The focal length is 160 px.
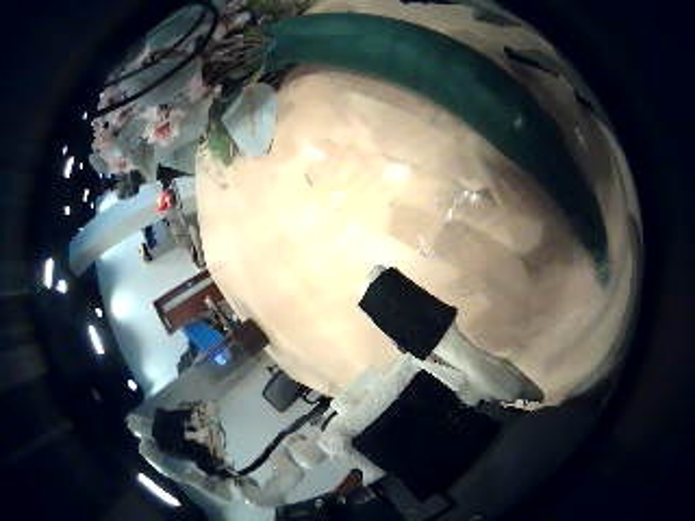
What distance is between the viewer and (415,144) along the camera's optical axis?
73 millimetres

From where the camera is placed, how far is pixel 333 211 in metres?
0.125

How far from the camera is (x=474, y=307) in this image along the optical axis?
0.091m

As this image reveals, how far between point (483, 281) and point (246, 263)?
13.55 inches

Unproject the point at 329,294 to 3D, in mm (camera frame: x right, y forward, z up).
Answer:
(-14, 176, -42)

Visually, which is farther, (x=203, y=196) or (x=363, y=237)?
(x=203, y=196)

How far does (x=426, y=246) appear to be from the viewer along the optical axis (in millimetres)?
96

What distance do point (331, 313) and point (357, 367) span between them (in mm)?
121

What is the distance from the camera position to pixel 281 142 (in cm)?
12.1

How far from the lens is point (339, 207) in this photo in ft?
0.394

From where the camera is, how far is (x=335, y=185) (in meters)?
0.114

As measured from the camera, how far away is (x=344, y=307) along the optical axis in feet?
0.562

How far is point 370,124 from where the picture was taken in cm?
8.0

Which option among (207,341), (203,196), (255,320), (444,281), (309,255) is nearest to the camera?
(444,281)

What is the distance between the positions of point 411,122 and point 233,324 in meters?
1.730

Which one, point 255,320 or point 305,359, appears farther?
point 255,320

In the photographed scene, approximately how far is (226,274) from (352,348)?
459 millimetres

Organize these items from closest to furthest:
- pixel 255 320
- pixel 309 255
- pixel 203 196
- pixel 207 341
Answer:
pixel 309 255
pixel 203 196
pixel 255 320
pixel 207 341

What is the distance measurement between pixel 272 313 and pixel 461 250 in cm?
35.6

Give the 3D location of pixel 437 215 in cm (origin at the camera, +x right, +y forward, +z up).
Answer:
(5.6, 8.5, 2.3)

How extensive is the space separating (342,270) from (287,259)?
8.0 cm

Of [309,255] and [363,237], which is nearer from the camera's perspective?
[363,237]

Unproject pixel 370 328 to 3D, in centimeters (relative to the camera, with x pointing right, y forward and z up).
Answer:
(3.1, 16.4, -7.8)
